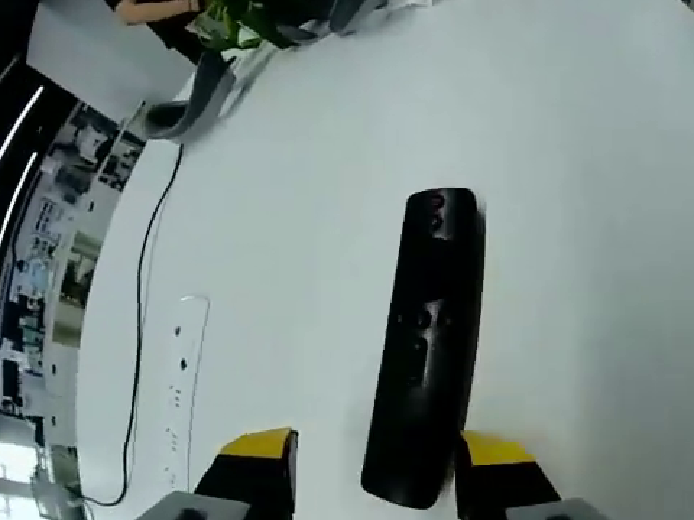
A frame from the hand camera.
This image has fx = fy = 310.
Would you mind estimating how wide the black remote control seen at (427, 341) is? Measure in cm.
4.1 cm wide.
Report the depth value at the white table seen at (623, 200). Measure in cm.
Looks like 11.8 cm.
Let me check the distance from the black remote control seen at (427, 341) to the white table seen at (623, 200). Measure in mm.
129 mm or so.
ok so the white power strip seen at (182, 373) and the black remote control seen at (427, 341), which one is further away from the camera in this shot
My answer is the white power strip.
